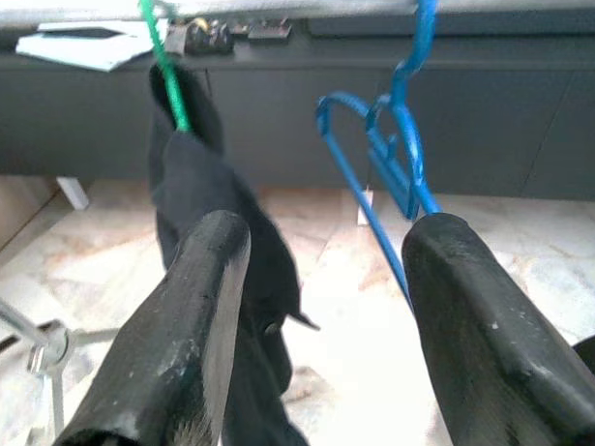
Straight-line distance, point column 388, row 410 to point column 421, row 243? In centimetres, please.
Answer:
82.1
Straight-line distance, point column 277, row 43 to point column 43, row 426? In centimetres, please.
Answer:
94.8
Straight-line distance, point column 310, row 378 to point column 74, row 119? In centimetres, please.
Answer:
82.7
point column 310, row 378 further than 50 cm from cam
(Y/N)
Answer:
Y
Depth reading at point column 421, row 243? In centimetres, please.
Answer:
8.8
